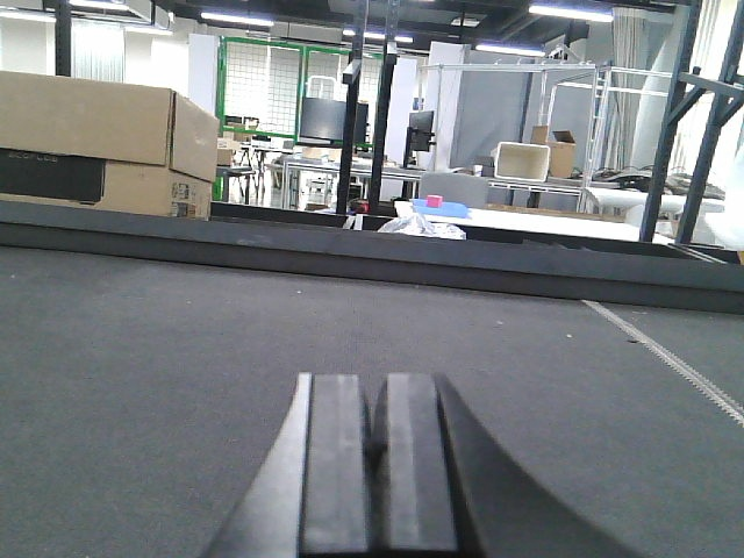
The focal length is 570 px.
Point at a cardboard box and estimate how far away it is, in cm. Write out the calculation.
Position in the image: (52, 115)
Edge pixels: (101, 158), (113, 84)
Span in pixels = sqrt((113 - 101)^2 + (158 - 84)^2) = 75 px
Actual span ≈ 12.4 cm
Depth = focal length * actual span / span in pixels = 570 * 12.4 / 75 = 94.2 cm
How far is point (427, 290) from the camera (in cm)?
94.5
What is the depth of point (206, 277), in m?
0.951
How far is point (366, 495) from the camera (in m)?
0.082
